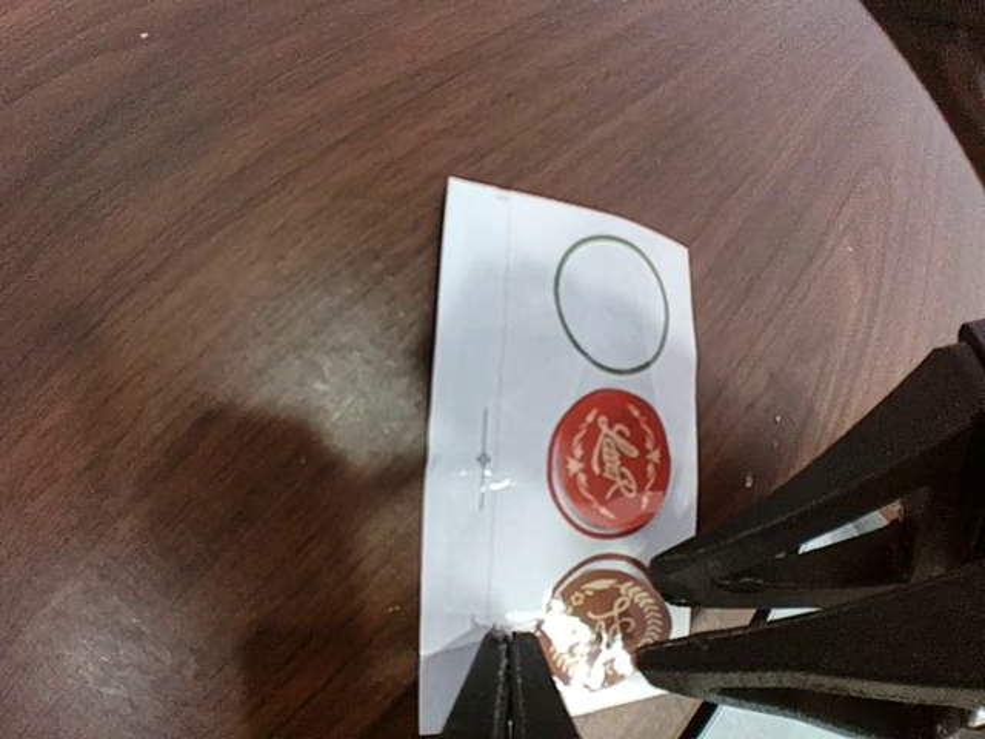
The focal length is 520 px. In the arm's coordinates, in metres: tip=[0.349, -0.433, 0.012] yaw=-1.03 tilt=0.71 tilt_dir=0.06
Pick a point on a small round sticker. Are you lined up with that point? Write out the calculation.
Small round sticker: at (610, 453)
Spot straight below the gripper: (502, 648)
Error right in the picture ≈ 0.024 m
Error up in the picture ≈ 0.042 m
Picture right, in the arm's axes = (cos(yaw), sin(yaw)) = (cos(-1.03), sin(-1.03)) = (0.515, -0.857)
Picture up, in the arm's axes = (-sin(yaw), cos(yaw)) = (0.857, 0.515)
Move = error right × picture right + error up × picture up = 0.024 × (0.515, -0.857) + 0.042 × (0.857, 0.515) = (0.048, 0.001) m
Target = tip + move = (0.349, -0.433) + (0.048, 0.001) = (0.397, -0.432) m
Distance to move = √(0.048² + 0.001²) = 0.048 m
Lined up (within 0.02 m)? 0.048 ≥ 0.02, so no
